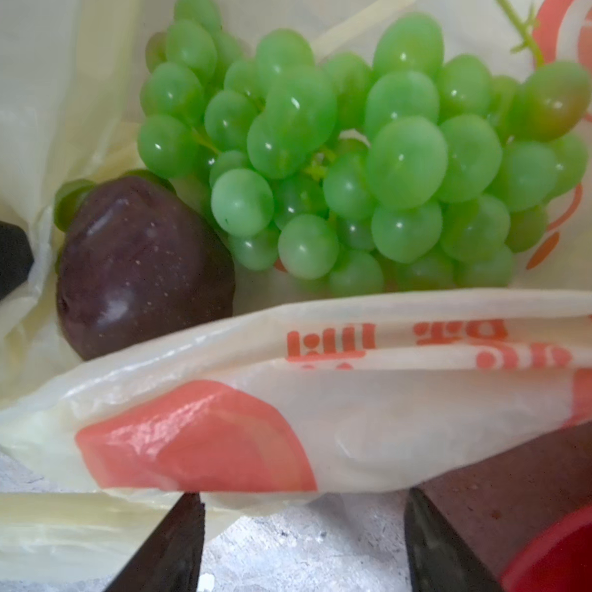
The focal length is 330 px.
[request] What is the projected distance from the fingertips to the dark purple-brown fruit near (146, 268) along the approach direction? Give it in millimeters. Roughly is fine.
[reply] 26 mm
[request] Exercise: find the lateral displacement from the fingertips to the dark purple-brown fruit near (146, 268). Give it in millimeters. Roughly is fine.
[reply] left: 45 mm
[request] For alignment with the dark purple-brown fruit near (146, 268), how much vertical motion in the tool frame does the gripper need? Give it in millimeters. Roughly is fine.
[reply] up: 57 mm
